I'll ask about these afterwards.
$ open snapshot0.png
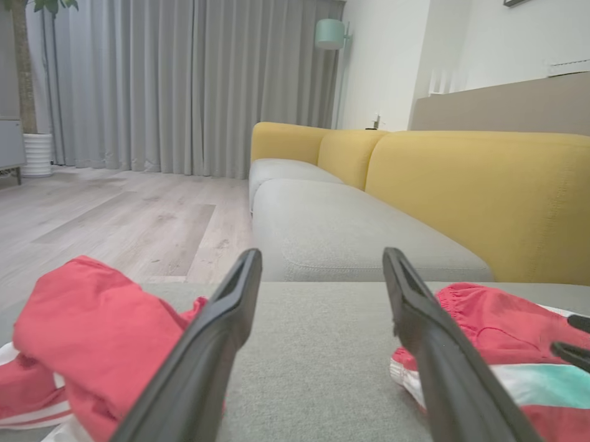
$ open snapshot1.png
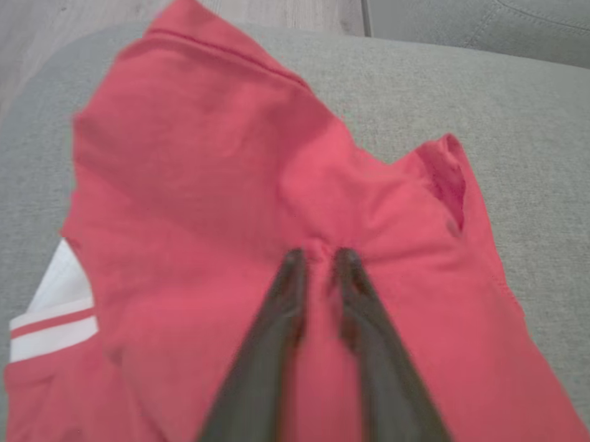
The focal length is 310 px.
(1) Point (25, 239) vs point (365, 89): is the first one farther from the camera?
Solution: no
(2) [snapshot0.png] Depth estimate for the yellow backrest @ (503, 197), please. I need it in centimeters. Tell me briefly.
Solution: It's about 75.9 cm away.
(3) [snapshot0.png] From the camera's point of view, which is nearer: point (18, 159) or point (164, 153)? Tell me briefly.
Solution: Point (18, 159) is closer to the camera.
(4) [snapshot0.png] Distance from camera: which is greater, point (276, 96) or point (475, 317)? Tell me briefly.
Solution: Point (276, 96) is more distant.
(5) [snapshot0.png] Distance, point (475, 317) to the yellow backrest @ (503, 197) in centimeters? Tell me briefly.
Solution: Around 60.4 cm.
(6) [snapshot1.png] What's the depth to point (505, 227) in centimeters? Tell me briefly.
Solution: 16.0 cm or so.
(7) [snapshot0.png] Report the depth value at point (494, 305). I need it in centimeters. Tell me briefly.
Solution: 30.3 cm or so.
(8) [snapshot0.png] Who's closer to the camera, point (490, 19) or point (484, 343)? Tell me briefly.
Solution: Point (484, 343).
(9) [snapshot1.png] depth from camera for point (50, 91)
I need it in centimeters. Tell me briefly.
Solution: It's about 20.8 cm away.
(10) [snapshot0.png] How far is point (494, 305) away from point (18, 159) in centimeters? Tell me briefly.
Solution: Around 306.2 cm.
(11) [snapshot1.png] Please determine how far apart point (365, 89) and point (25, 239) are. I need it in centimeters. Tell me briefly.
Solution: Looks like 21.3 cm.
